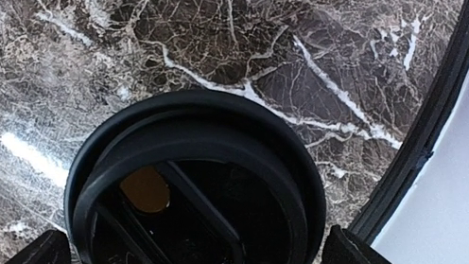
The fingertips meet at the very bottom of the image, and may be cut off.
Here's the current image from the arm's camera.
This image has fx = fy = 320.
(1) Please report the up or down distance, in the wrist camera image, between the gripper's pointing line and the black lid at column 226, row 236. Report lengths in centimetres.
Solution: up by 1.3 centimetres
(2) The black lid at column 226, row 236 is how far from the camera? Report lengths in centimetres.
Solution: 8.4 centimetres
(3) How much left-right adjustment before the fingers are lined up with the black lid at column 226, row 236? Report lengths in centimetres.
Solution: right by 0.8 centimetres
